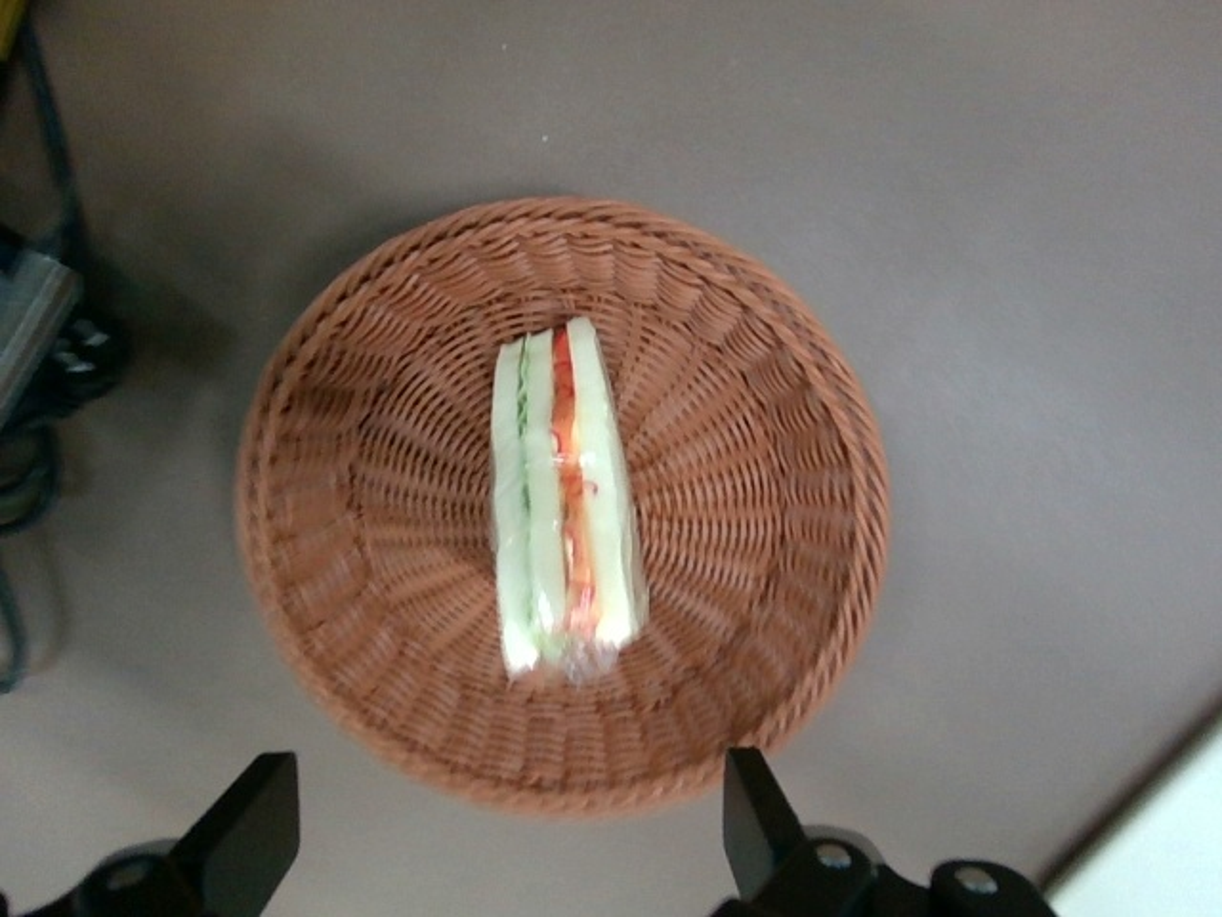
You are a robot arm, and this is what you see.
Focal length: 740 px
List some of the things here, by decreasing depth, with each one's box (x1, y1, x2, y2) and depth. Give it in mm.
1. brown wicker basket: [237, 199, 888, 816], 361 mm
2. wrapped sandwich: [491, 317, 647, 682], 268 mm

